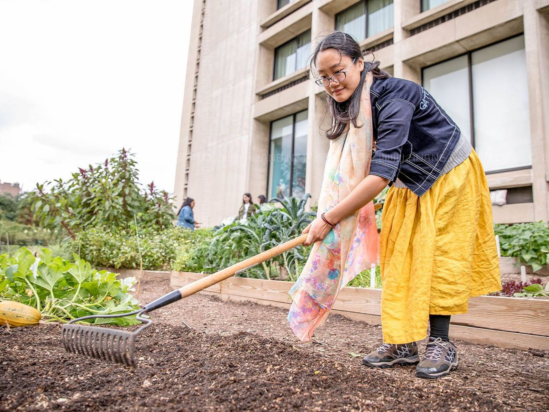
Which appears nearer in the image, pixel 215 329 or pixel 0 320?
pixel 0 320

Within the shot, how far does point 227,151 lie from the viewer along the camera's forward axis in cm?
1235

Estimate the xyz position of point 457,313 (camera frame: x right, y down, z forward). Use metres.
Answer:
(0.81, 0.47, 1.67)

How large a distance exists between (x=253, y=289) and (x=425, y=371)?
7.47 ft

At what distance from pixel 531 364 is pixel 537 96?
5.28m

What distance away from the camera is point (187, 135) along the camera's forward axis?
1471 centimetres

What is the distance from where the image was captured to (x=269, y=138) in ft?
38.7

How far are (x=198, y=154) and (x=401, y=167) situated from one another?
1248 centimetres

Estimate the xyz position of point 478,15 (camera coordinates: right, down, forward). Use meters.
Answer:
(3.60, -3.35, 6.66)

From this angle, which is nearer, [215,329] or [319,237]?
[319,237]

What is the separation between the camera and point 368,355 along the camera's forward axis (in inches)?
75.1

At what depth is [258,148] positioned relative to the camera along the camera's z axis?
11500 millimetres

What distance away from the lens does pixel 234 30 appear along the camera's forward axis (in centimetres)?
1331

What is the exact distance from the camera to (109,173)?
6521 millimetres

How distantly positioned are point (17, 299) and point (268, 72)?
1081 centimetres

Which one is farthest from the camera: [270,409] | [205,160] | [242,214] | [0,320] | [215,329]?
[205,160]

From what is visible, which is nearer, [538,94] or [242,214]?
[538,94]

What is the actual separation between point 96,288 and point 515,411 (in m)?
2.35

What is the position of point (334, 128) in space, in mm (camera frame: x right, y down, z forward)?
(305, -390, 1911)

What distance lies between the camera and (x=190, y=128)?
48.2 feet

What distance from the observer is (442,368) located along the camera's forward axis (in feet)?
5.59

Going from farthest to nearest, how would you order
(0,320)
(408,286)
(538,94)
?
1. (538,94)
2. (0,320)
3. (408,286)

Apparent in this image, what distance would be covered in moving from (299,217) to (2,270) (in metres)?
2.48
